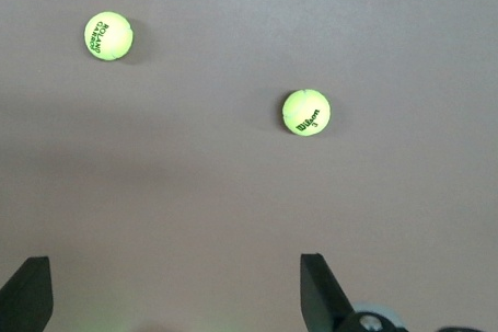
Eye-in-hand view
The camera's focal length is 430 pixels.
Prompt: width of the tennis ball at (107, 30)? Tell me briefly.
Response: Somewhere near 0.067 metres.

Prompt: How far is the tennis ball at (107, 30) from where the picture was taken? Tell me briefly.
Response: The depth is 0.586 metres.

